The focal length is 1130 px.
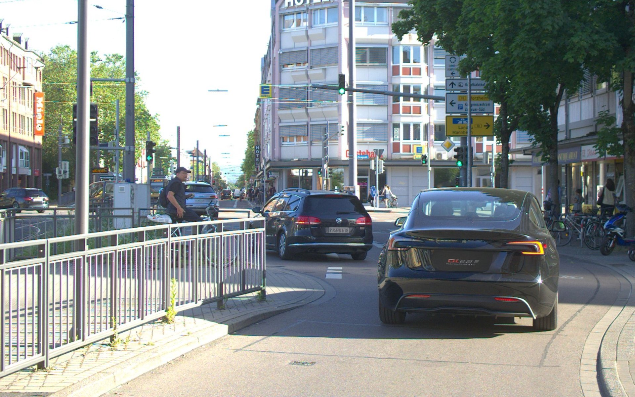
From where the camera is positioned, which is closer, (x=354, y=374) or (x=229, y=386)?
(x=229, y=386)

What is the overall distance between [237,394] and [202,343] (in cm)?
183

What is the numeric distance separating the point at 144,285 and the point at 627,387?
13.8 feet

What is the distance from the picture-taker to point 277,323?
1197 centimetres

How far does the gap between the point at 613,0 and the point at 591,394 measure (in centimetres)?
1767

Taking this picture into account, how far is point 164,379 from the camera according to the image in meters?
8.77

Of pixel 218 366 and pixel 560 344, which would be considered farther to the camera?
pixel 560 344

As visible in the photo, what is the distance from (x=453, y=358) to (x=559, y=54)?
16.5 metres

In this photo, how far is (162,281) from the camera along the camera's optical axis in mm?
10578

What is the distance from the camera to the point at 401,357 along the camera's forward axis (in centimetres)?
995

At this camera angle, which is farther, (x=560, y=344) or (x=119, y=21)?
(x=119, y=21)

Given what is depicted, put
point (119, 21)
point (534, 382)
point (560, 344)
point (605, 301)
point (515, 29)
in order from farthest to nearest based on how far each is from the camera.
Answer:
1. point (119, 21)
2. point (515, 29)
3. point (605, 301)
4. point (560, 344)
5. point (534, 382)

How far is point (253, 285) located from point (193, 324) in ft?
6.08

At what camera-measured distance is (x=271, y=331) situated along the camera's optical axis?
37.3 feet

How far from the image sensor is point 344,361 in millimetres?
9781

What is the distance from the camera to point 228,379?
8.78 metres

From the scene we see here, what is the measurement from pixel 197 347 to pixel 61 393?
2.33 meters

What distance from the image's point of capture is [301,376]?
909cm

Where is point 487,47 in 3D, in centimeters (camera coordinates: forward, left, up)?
(3106, -472, 400)

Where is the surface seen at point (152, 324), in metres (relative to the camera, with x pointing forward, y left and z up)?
(10.34, 1.48, -1.17)

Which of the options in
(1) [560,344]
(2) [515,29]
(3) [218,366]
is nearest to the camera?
(3) [218,366]

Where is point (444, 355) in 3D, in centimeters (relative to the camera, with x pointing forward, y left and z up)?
(1013, -115, -143)

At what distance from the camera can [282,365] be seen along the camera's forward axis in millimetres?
9476
